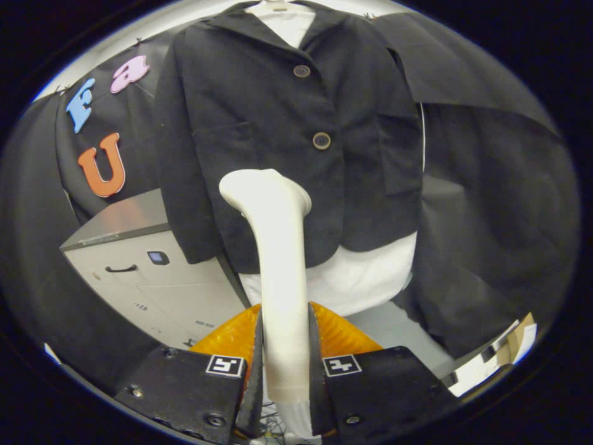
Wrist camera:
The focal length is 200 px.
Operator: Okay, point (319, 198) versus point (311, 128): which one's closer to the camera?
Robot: Point (311, 128)
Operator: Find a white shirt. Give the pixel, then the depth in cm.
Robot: (358, 280), 33 cm
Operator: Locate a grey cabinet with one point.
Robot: (147, 272)
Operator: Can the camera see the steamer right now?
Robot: Yes
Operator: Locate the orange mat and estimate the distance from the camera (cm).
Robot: Can't see any orange mat
